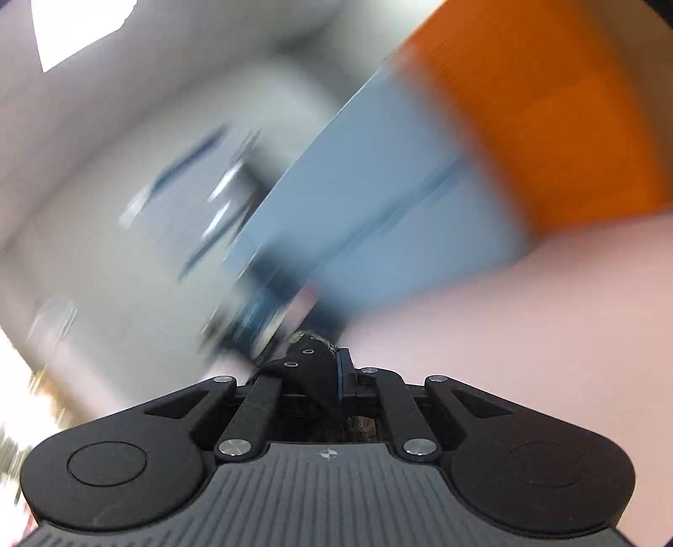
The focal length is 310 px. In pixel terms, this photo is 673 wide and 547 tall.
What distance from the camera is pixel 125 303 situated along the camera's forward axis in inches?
83.71

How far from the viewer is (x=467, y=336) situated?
0.989 ft

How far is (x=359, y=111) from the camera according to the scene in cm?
34.4

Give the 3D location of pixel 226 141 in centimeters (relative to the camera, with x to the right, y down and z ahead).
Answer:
(-94.1, -133.1, 264.7)

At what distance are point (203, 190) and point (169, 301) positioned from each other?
0.994 m

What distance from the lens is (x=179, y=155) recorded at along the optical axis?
247.5cm

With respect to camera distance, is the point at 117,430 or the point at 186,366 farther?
the point at 186,366

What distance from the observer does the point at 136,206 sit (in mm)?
2285

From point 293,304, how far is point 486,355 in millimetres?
432

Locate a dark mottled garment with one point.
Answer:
[313,364]

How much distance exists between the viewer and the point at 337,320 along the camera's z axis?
635 millimetres

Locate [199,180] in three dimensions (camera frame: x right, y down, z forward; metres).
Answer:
(-1.118, -0.899, 2.516)

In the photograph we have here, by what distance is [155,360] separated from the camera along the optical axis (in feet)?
6.992

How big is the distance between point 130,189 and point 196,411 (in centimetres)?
290.3

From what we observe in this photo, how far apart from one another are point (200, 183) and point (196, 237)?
1.639 feet

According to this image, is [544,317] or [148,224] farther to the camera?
[148,224]

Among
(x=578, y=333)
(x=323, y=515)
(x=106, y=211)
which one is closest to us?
(x=323, y=515)

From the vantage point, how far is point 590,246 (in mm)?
229
